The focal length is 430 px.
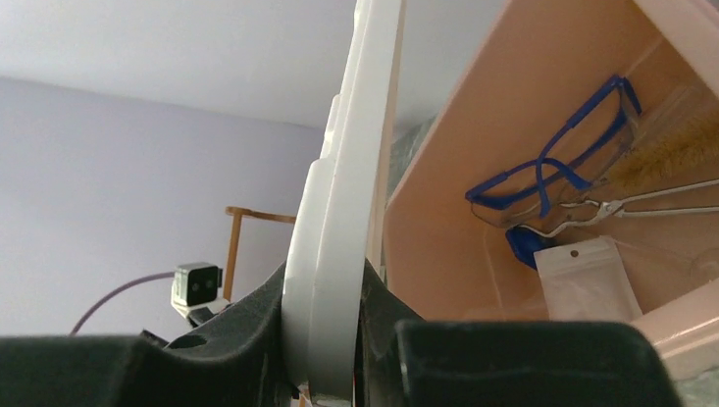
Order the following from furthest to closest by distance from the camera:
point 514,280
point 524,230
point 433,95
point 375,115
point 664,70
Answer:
point 433,95 > point 514,280 > point 524,230 > point 664,70 > point 375,115

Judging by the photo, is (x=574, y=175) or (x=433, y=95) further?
(x=433, y=95)

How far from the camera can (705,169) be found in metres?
0.26

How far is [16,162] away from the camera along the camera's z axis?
2.472 ft

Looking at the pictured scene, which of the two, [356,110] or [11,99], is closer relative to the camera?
[356,110]

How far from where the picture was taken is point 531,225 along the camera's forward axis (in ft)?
1.23

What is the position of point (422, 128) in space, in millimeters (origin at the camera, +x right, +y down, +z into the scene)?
(109, -130, 751)

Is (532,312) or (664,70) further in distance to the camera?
(532,312)

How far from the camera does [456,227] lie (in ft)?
1.37

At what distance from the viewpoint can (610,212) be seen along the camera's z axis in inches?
12.41

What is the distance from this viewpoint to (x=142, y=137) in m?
0.82

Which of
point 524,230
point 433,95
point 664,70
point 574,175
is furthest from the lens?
point 433,95

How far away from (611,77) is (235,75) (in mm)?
551

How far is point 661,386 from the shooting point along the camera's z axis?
0.03m

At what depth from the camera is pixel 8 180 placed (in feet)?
2.45

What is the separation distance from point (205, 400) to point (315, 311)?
4.6 cm

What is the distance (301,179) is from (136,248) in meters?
0.35

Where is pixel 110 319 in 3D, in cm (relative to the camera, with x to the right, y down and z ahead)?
(-46.1, 21.4, 76.4)

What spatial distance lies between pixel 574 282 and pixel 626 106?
133 millimetres

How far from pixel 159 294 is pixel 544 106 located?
74.3cm

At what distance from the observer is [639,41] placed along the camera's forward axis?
0.898 ft

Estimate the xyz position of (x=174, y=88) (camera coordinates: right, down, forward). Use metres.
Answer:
(-0.335, -0.207, 0.760)

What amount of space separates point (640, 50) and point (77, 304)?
89.2 centimetres
